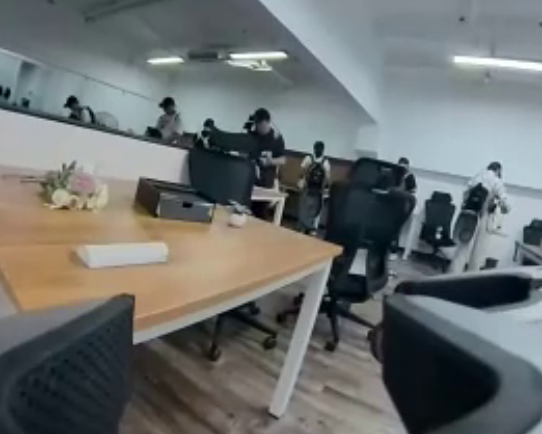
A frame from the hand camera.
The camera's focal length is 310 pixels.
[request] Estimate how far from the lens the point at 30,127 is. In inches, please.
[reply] 38.1 inches
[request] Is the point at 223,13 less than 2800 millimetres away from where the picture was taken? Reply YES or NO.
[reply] NO
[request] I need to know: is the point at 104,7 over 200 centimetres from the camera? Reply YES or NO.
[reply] YES
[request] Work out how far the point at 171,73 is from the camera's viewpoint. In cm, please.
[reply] 627.7 centimetres
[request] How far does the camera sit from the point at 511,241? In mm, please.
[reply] 4342 millimetres
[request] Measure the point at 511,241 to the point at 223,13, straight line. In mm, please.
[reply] 5949 millimetres
